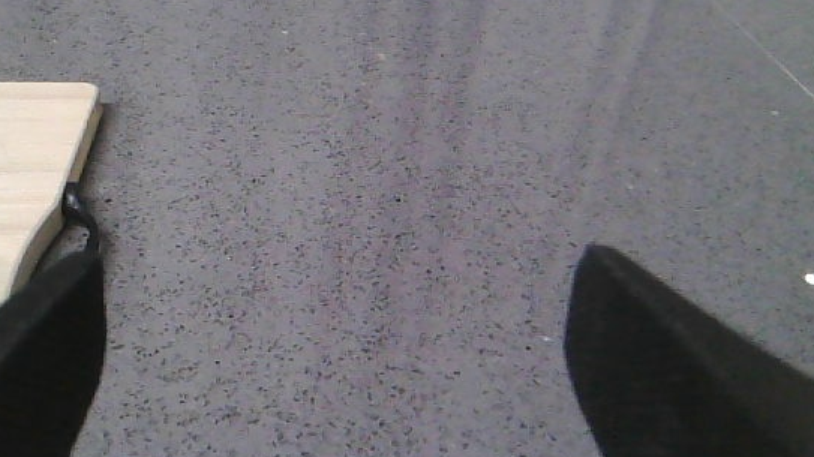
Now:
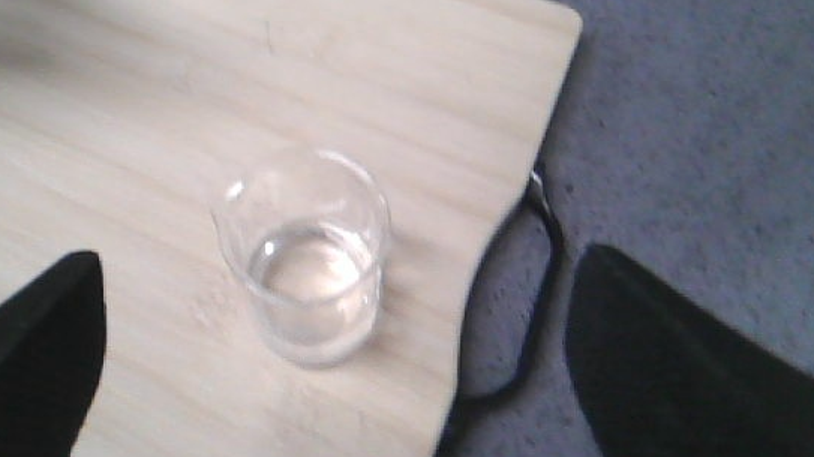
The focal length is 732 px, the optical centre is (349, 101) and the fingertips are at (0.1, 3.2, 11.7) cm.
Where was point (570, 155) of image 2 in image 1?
[107, 180]
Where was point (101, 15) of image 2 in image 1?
out of view
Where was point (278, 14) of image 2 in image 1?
out of view
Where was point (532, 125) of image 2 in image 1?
[61, 160]
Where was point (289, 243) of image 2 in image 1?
out of view
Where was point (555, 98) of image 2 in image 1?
[80, 139]
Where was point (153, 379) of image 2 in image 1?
out of view
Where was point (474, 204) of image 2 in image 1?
[13, 223]
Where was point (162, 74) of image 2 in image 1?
out of view
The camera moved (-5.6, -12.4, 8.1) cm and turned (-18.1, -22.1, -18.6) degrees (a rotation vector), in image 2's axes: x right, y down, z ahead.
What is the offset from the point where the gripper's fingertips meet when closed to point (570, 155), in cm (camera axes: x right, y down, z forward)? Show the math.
In image 1: (107, 180)
Lens distortion: small
With the camera's turn undone = (107, 180) rotated by (18.1, 22.1, 18.6) degrees = (418, -85)
Parallax in y = -85 - 155 = -240 px
Pixels from centre = -85 - 101 = -186 px
Depth = (focal length · move down - pixels from centre · move ahead) / parallax = (732 · (-12.4) - (-186) · 8.1) / (-240) = (-9076.8 - (-1506.6)) / (-240) = -7570.2 / (-240) = 31.5 cm
Right of the camera = (x - centre x) · depth / focal length = (570 - 349) · 31.5 / 732 = 9.5 cm
Down from the camera = (y - centre y) · depth / focal length = (155 - 101) · 31.5 / 732 = 2.3 cm
Offset = (right, down, depth) - fingertips = (9.5, 2.3, 31.5) - (0.1, 3.2, 11.7) = (9.4, -0.9, 19.8) cm
Between the fingers? no
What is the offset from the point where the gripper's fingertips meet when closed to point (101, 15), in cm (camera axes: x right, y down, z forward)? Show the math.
In image 1: out of view, so can't triangulate
Depth by eye ≈ 33.5 cm
Right of the camera = (x - centre x) · depth / focal length = (101 - 349) · 33.5 / 732 = -11.3 cm
Down from the camera = (y - centre y) · depth / focal length = (15 - 101) · 33.5 / 732 = -3.9 cm
Offset = (right, down, depth) - fingertips = (-11.3, -3.9, 33.5) - (0.1, 3.2, 11.7) = (-11.4, -7.1, 21.8) cm
Between the fingers? no
